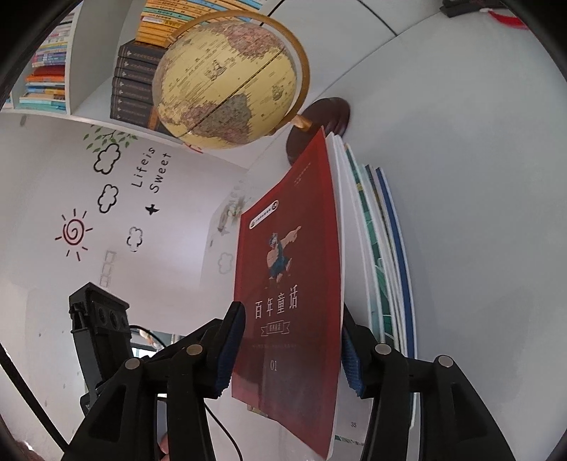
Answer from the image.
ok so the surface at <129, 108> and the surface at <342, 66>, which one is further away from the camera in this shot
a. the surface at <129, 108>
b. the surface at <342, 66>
a

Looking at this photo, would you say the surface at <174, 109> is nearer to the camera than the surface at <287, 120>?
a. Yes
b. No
a

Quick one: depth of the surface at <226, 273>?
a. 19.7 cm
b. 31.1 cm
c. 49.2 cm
c

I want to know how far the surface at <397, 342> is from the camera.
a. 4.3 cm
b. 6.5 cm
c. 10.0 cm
c

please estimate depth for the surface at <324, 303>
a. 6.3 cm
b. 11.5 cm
b

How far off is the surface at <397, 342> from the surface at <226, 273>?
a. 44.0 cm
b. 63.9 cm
a

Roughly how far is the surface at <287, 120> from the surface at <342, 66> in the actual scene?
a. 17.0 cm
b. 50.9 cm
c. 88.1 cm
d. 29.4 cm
a

